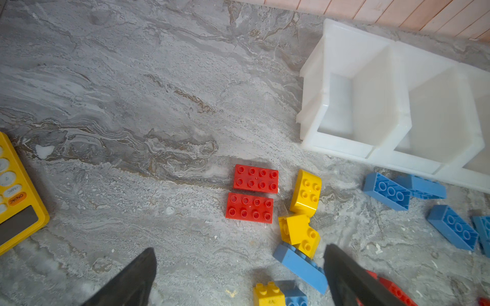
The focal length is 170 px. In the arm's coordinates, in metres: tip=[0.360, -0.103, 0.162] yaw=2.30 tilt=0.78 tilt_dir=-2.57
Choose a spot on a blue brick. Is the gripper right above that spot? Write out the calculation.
Blue brick: pixel (443, 218)
Where the gripper would land: (221, 232)
Offset right in the picture ≈ 0.350 m
Offset up in the picture ≈ 0.013 m
Picture right, in the arm's axes = (cos(yaw), sin(yaw)) = (cos(2.30), sin(2.30)) = (-0.666, 0.746)
Picture up, in the arm's axes = (-sin(yaw), cos(yaw)) = (-0.746, -0.666)
Move = offset right × picture right + offset up × picture up = 0.350 × (-0.666, 0.746) + 0.013 × (-0.746, -0.666) = (-0.243, 0.252) m
New position = tip + move = (0.360, -0.103) + (-0.243, 0.252) = (0.117, 0.149) m
Distance to move = √((-0.243)² + 0.252²) = 0.350 m
Lined up (within 0.02 m)? 0.350 ≥ 0.02, so no
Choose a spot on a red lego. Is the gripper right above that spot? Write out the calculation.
Red lego: pixel (254, 179)
Where the gripper would land: (221, 232)
Offset right in the picture ≈ 0.044 m
Offset up in the picture ≈ 0.067 m
Picture right, in the arm's axes = (cos(yaw), sin(yaw)) = (cos(2.30), sin(2.30)) = (-0.666, 0.746)
Picture up, in the arm's axes = (-sin(yaw), cos(yaw)) = (-0.746, -0.666)
Move = offset right × picture right + offset up × picture up = 0.044 × (-0.666, 0.746) + 0.067 × (-0.746, -0.666) = (-0.079, -0.012) m
New position = tip + move = (0.360, -0.103) + (-0.079, -0.012) = (0.281, -0.115) m
Distance to move = √((-0.079)² + (-0.012)²) = 0.080 m
Lined up (within 0.02 m)? 0.080 ≥ 0.02, so no
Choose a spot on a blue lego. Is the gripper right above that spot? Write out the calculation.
Blue lego: pixel (381, 188)
Where the gripper would land: (221, 232)
Offset right in the picture ≈ 0.253 m
Offset up in the picture ≈ 0.057 m
Picture right, in the arm's axes = (cos(yaw), sin(yaw)) = (cos(2.30), sin(2.30)) = (-0.666, 0.746)
Picture up, in the arm's axes = (-sin(yaw), cos(yaw)) = (-0.746, -0.666)
Move = offset right × picture right + offset up × picture up = 0.253 × (-0.666, 0.746) + 0.057 × (-0.746, -0.666) = (-0.211, 0.151) m
New position = tip + move = (0.360, -0.103) + (-0.211, 0.151) = (0.149, 0.048) m
Distance to move = √((-0.211)² + 0.151²) = 0.259 m
Lined up (within 0.02 m)? 0.259 ≥ 0.02, so no
